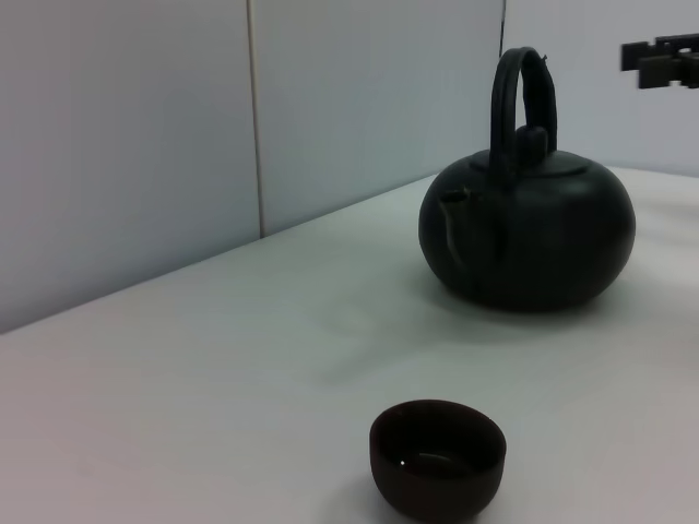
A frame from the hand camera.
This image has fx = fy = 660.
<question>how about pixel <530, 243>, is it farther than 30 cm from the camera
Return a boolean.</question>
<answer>True</answer>
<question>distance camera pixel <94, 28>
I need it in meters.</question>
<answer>0.41 m</answer>
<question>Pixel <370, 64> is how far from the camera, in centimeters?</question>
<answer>61 cm</answer>
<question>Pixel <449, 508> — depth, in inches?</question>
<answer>9 in</answer>
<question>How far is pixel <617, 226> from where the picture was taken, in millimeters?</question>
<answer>392 mm</answer>
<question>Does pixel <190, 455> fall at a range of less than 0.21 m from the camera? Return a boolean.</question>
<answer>False</answer>
